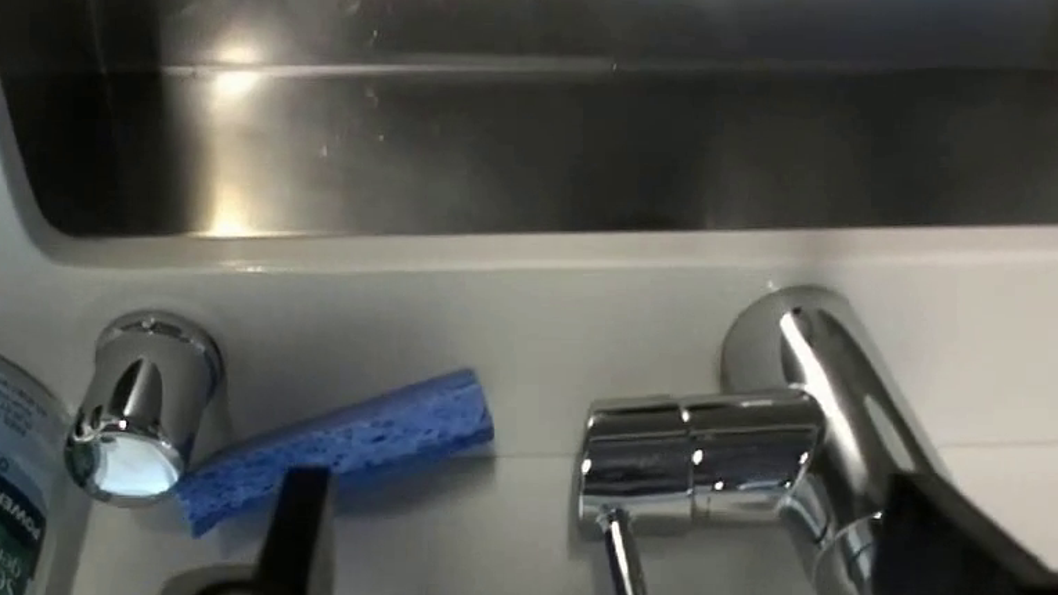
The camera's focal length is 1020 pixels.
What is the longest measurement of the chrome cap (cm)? 7.2 cm.
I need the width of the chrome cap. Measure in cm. Looks like 4.0 cm.
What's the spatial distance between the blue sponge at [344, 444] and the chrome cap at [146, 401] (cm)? Estimated: 7.1 cm.
